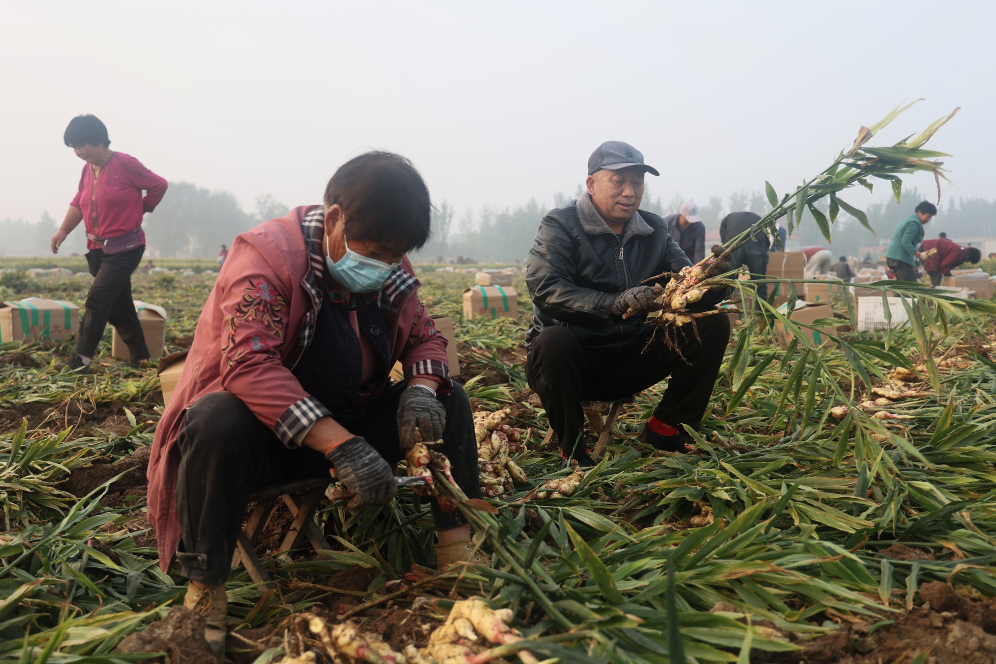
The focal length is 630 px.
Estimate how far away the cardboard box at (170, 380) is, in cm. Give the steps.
Endpoints: (179, 352), (165, 406)
Actual size ≈ 23.0 cm
Apparent size = √((179 - 165)² + (406 - 352)²) = 56 px
Distance from the camera = focal length × actual size / apparent size = 630 × 23.0 / 56 = 258.8 cm
